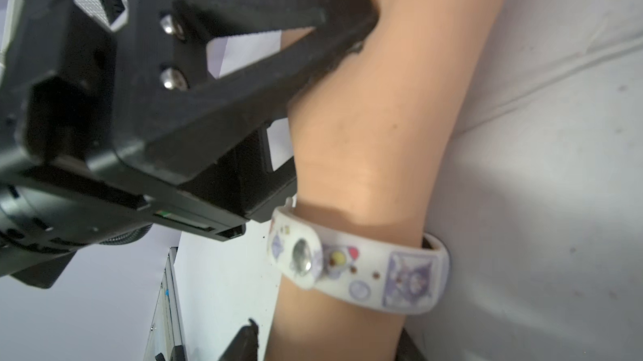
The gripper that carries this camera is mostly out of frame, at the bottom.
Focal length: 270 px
### Which direction along each gripper axis, and how far, to get the fingertips on the white cartoon-print watch @ x=384, y=276 in mm?
right by 15, then up by 40, then back by 13

